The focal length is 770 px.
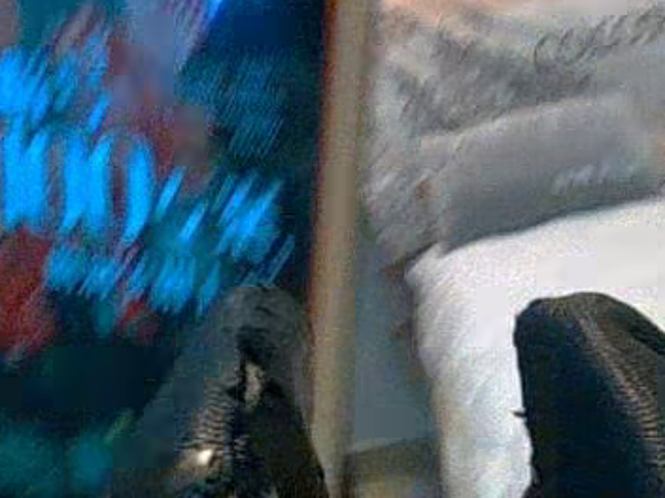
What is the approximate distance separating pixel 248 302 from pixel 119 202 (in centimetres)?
9.8

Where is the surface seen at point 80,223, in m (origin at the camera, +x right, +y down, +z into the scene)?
(-0.061, -0.006, 0.186)

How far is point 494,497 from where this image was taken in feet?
2.196

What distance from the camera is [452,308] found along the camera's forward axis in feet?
3.522

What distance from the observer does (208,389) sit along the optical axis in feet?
0.234

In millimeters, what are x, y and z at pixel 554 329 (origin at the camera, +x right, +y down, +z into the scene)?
(26, 9, 87)

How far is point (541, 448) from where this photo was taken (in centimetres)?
8.9

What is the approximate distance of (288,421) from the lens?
74mm

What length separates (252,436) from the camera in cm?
6.9

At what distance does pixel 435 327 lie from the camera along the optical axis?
1.083 metres

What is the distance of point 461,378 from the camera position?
900mm

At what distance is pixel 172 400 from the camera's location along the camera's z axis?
71 mm

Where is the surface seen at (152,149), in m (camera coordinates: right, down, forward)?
(-0.041, -0.022, 0.173)
